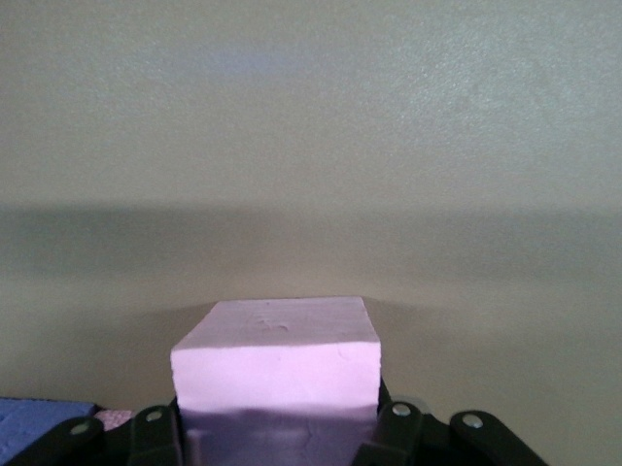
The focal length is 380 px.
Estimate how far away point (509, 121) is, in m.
0.153
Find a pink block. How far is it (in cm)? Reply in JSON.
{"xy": [277, 376], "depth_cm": 11.2}
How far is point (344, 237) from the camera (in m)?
0.161
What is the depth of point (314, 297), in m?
0.167
